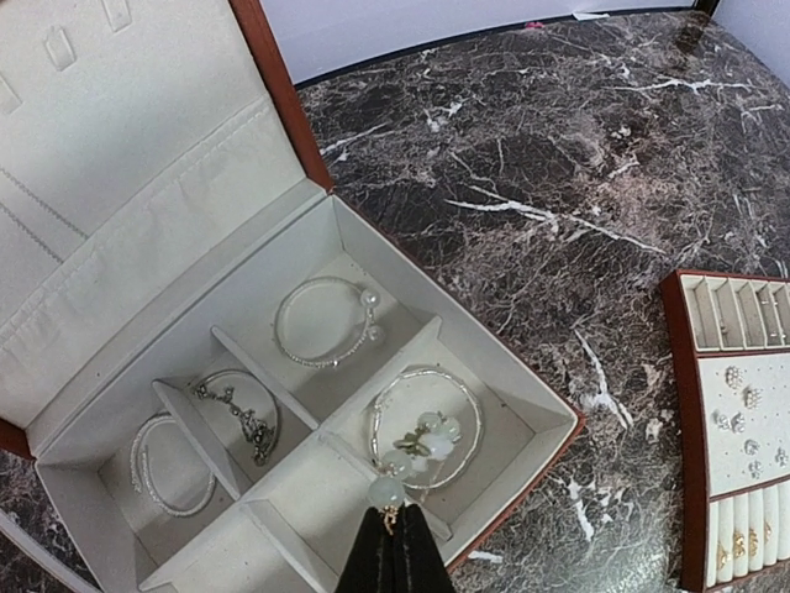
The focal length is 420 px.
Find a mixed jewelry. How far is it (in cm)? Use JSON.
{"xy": [372, 332], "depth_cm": 23.9}
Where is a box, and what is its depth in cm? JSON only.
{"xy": [220, 216], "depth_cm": 20.0}
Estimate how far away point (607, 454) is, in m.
0.217
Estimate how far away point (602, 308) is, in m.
0.254
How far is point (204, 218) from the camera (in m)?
0.194
